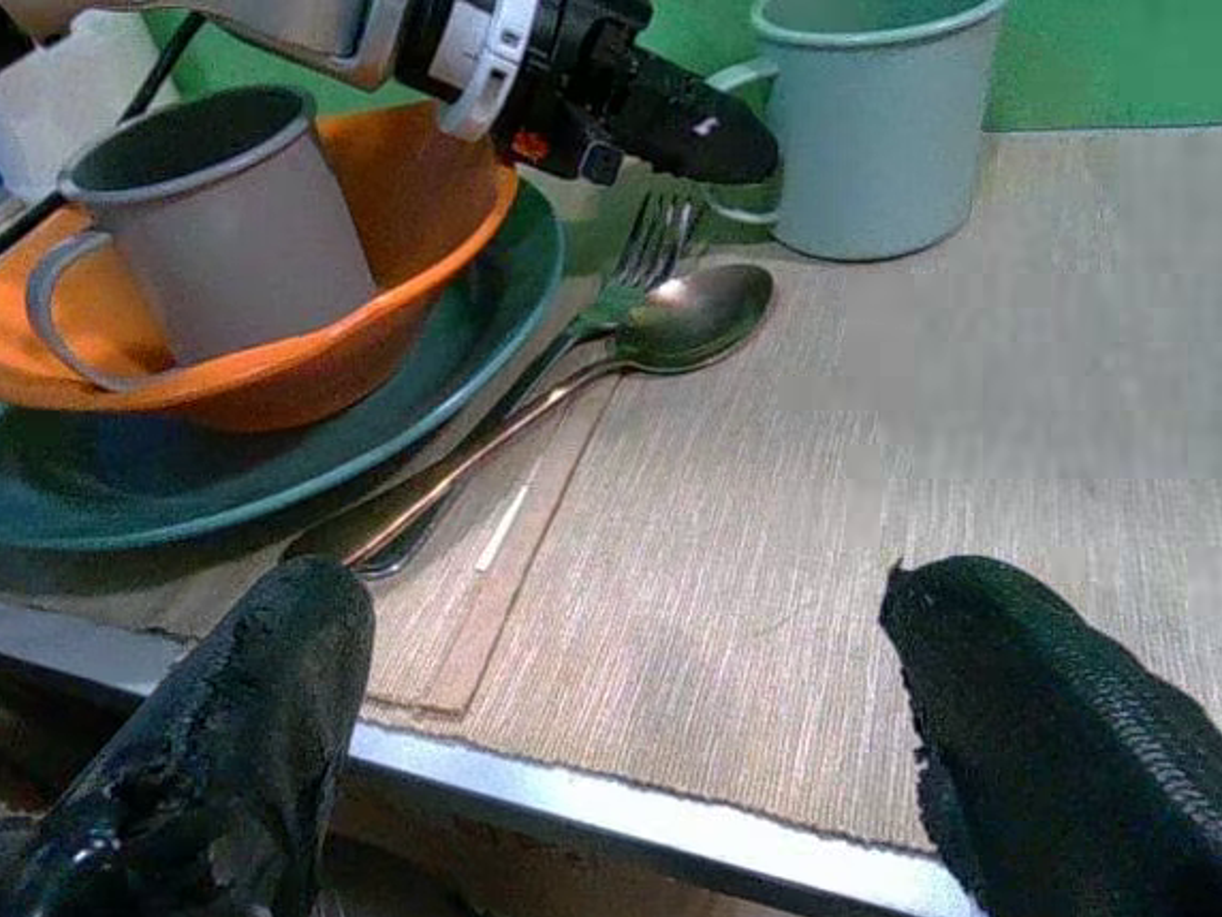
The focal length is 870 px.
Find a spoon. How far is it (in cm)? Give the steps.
Pixel: (691, 321)
Edges: (286, 550), (770, 277)
Size in the image = √((770 - 286)² + (550 - 277)²) = 556 px
Real size ≈ 18.8 cm
Depth = focal length × real size / size in the image = 870 × 18.8 / 556 = 29.4 cm
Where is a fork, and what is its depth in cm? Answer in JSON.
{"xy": [627, 293], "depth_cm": 31.7}
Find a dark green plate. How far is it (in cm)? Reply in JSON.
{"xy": [210, 482], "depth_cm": 28.3}
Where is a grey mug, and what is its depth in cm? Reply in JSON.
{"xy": [240, 225], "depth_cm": 26.0}
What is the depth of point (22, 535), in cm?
25.1
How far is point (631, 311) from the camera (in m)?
0.310
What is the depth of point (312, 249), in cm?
28.2
